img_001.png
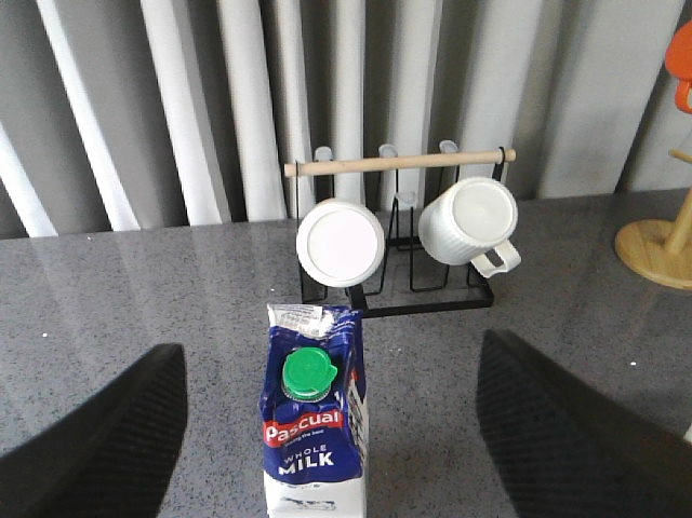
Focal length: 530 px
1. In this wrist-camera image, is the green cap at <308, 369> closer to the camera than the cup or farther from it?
Closer.
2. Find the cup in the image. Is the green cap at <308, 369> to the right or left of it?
Left.
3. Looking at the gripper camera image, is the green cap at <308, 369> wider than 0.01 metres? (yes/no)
Yes.
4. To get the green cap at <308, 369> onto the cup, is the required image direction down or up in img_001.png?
Up.
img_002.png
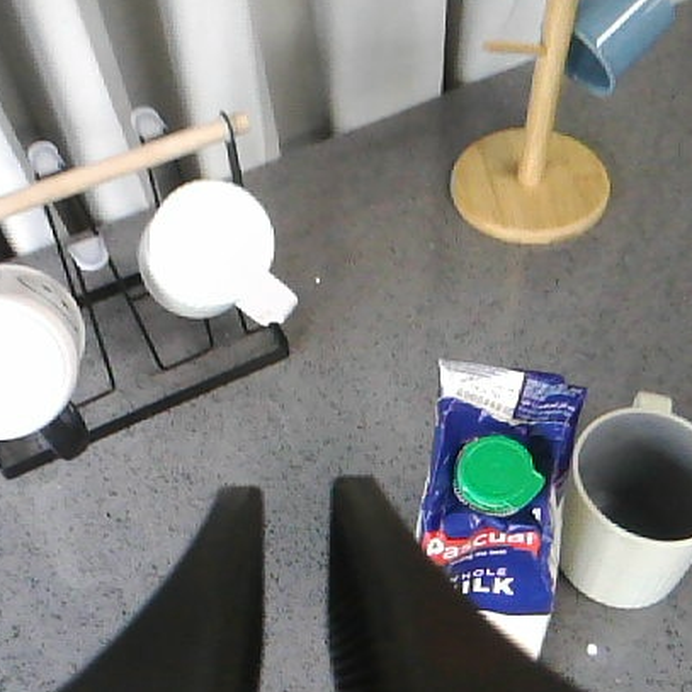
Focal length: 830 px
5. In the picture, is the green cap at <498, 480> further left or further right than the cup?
Left.
